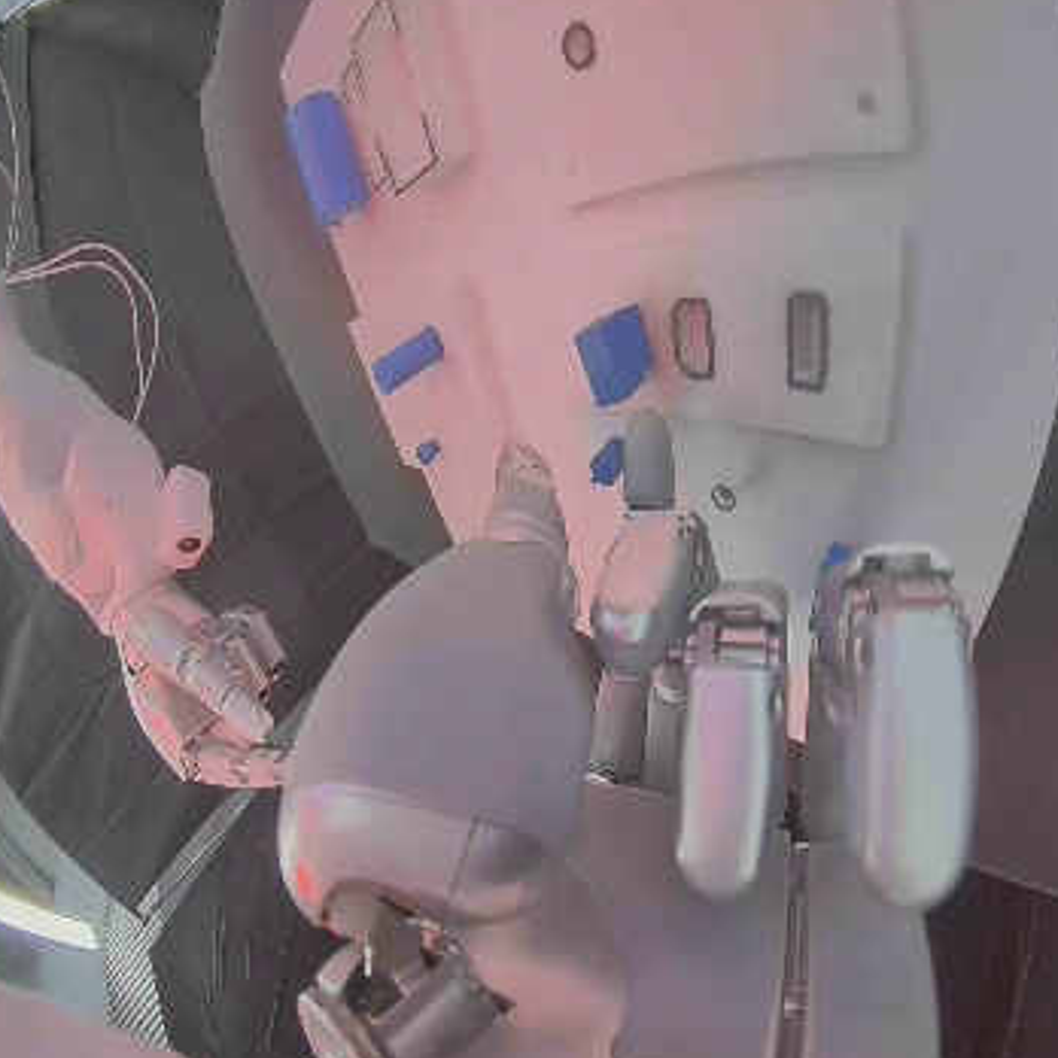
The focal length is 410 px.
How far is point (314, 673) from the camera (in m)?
1.154
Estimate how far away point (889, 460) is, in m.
0.109
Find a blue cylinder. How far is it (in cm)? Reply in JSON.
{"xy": [427, 345], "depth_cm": 20.2}
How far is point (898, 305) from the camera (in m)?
0.080
